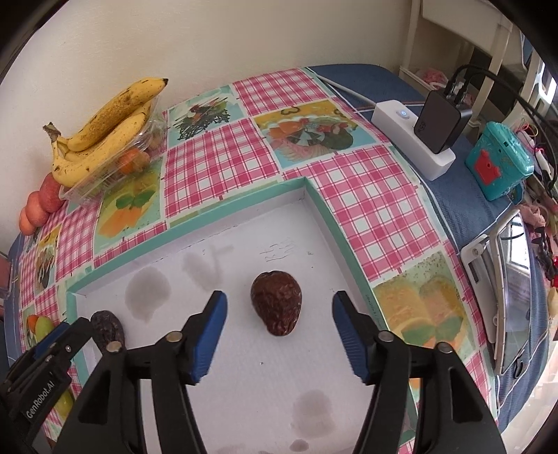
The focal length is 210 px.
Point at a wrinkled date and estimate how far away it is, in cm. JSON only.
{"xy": [276, 293], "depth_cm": 13.2}
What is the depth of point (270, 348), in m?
0.147
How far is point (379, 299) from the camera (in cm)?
15.4
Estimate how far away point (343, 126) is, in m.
0.221
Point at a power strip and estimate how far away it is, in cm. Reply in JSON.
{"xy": [392, 117], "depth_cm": 19.7}
